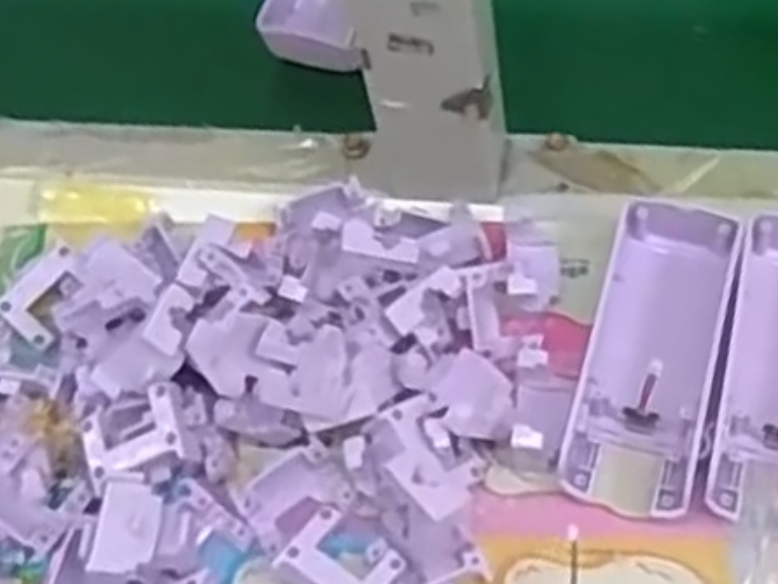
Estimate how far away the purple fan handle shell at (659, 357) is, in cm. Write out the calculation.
Endpoints: (677, 204), (618, 514)
True span ≈ 11.1 cm
Span in pixels = √((677 − 618)² + (514 − 204)²) = 316 px
Focal length ≈ 1190 px
Distance from the camera = focal length × true span / span in pixels = 1190 × 11.1 / 316 = 41.8 cm
